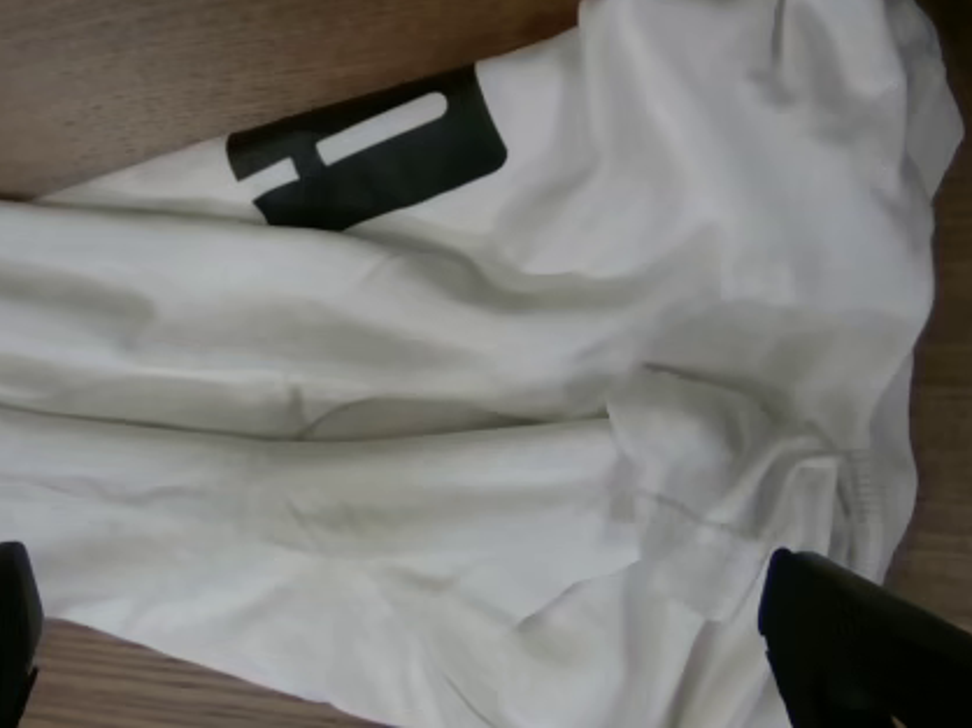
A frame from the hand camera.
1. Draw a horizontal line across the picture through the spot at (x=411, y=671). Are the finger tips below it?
no
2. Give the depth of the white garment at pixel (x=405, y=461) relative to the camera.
approx. 9.0 inches
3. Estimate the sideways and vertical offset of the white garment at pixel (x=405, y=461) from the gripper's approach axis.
left by 0.2 inches; down by 2.6 inches
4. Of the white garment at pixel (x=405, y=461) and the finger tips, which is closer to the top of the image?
the white garment at pixel (x=405, y=461)
